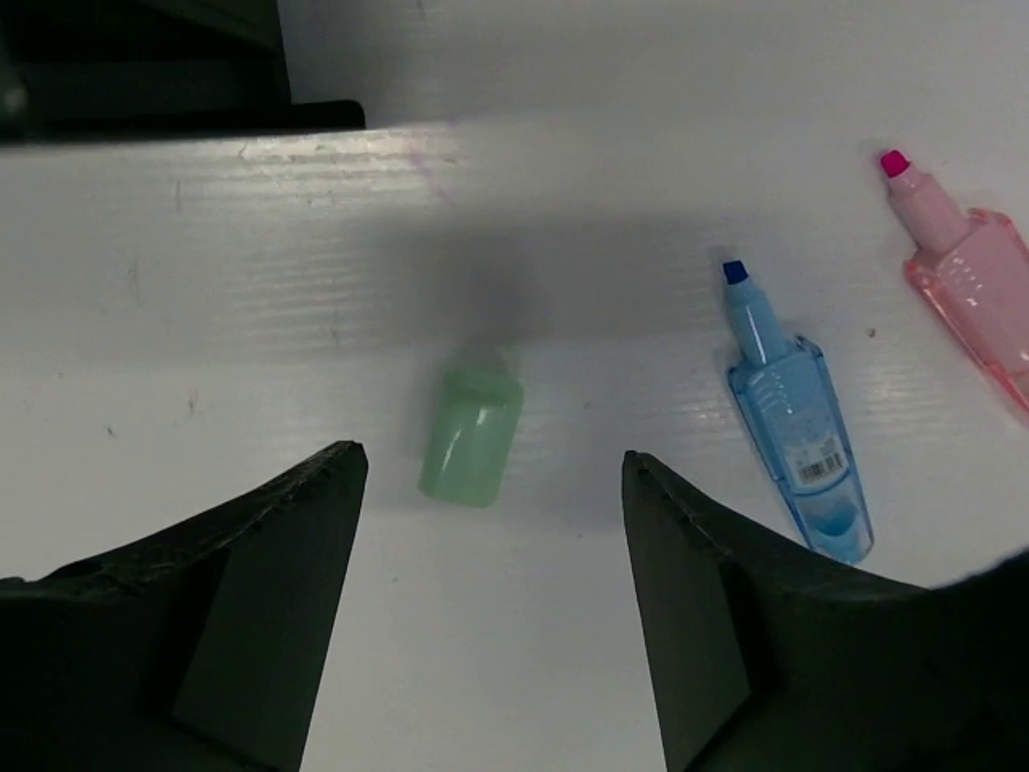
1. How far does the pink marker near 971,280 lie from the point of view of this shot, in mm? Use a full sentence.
The pink marker near 971,280 sits 171 millimetres from the camera.
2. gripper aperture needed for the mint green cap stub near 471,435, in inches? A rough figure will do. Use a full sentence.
In reality, the mint green cap stub near 471,435 is 1 inch wide.
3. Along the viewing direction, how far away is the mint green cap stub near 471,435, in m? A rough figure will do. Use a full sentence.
The distance from the camera to the mint green cap stub near 471,435 is 0.18 metres.
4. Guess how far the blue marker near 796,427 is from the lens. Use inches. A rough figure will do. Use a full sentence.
Seen from the camera, the blue marker near 796,427 lies at a depth of 7 inches.
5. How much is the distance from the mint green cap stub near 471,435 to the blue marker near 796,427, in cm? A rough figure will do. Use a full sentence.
The estimated distance from the blue marker near 796,427 to the mint green cap stub near 471,435 is 10 centimetres.
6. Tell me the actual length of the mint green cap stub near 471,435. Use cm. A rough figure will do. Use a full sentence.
Judging from the image, the mint green cap stub near 471,435 is about 4 centimetres long.
